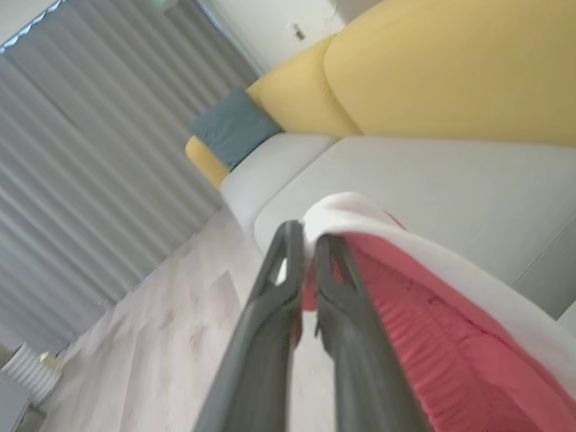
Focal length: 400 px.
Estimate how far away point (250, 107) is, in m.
2.69
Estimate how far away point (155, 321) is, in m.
2.48
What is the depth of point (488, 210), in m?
0.67
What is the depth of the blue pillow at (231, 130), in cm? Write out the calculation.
Real size ≈ 42.4 cm
Edges: (209, 148), (260, 109)
Apparent size = sqrt((260 - 209)^2 + (148 - 109)^2) = 64 px
Depth = focal length * real size / apparent size = 400 * 42.4 / 64 = 265.0 cm
